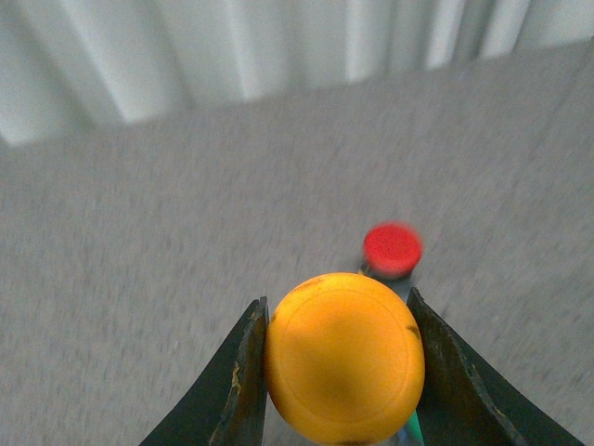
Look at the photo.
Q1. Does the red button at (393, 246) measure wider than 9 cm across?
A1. no

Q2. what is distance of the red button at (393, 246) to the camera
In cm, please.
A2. roughly 24.0 cm

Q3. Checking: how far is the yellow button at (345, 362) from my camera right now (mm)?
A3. roughly 82 mm

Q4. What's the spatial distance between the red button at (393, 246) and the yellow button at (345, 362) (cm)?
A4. roughly 16.6 cm

